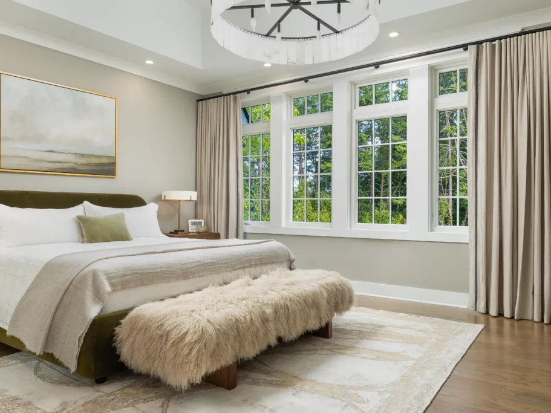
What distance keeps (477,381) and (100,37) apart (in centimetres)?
425

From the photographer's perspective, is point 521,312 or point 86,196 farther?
point 86,196

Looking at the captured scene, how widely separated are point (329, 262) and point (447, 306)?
1.36 metres

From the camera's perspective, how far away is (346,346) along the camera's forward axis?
278cm

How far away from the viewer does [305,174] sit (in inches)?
200

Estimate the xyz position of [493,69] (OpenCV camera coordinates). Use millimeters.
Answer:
(1955, -1227, 3690)

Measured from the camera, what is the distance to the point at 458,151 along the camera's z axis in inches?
160

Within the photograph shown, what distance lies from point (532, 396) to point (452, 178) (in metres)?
2.45

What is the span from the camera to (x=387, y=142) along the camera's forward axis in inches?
177

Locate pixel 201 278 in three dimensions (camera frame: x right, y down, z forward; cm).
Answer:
(-48, 47, 270)

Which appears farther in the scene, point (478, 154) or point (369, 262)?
point (369, 262)

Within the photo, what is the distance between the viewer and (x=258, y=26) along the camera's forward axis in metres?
4.54

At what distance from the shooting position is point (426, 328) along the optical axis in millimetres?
3218

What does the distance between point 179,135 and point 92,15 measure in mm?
1874

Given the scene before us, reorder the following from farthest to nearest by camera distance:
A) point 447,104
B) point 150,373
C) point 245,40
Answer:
point 447,104 → point 245,40 → point 150,373

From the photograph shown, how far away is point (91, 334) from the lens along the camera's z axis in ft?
6.93

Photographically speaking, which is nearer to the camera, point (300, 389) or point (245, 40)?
point (300, 389)

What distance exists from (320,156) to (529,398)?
340 cm

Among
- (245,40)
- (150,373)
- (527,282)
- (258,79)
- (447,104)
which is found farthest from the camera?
(258,79)

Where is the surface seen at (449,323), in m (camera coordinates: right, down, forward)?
(1.41, 0.95, 3.34)

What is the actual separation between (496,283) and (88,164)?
4135 mm

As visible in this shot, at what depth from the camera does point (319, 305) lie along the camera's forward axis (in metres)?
2.69

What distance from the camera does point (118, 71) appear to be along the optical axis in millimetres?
4734
